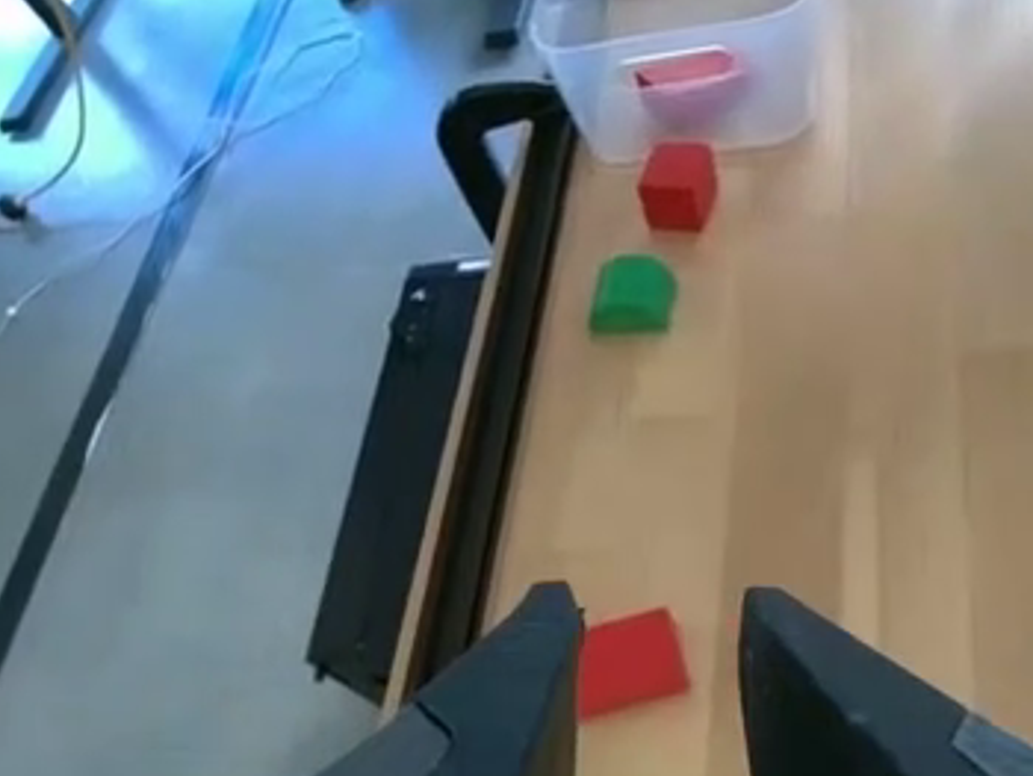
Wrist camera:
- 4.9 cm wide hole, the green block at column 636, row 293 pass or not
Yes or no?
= yes
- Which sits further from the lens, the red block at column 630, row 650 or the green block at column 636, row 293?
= green block
